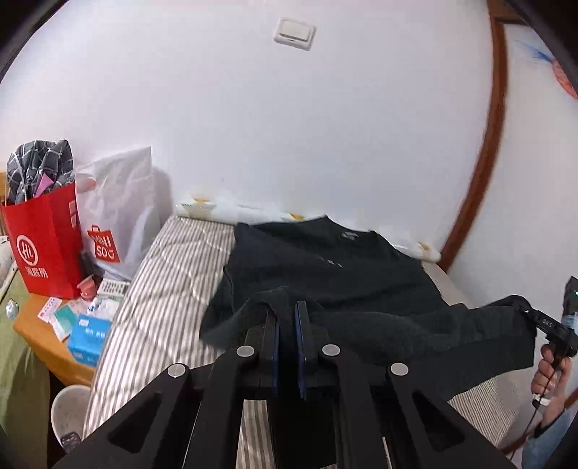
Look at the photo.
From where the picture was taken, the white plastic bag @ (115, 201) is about 37cm away.
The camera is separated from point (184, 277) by 34cm.
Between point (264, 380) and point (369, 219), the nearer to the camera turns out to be point (264, 380).
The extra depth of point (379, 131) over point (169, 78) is 15cm.
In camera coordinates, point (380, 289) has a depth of 41cm.
